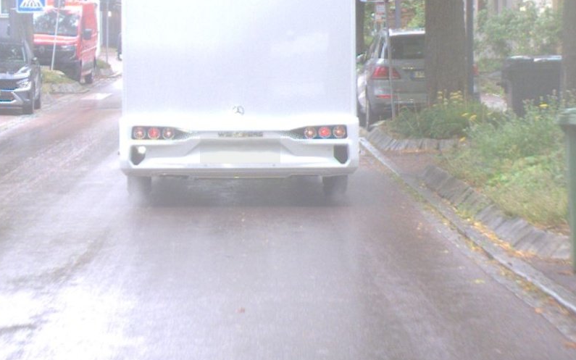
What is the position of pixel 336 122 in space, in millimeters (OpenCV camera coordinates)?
(449, -523, 22828)

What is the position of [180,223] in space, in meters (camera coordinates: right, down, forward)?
(-0.91, 0.36, 21.10)

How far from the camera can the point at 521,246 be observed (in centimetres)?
1831

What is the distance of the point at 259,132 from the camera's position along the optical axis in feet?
74.5

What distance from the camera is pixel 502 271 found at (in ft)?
54.4

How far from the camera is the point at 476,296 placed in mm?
14511

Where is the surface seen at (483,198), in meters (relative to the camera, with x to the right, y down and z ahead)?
(1.77, 0.16, 22.53)

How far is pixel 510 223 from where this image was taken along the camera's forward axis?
2017 cm

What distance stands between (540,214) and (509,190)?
1876mm

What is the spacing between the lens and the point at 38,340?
12.8 meters

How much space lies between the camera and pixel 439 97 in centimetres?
4126

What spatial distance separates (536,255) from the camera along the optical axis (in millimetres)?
17360

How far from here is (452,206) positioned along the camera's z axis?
912 inches

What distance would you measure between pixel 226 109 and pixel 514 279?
23.3 ft
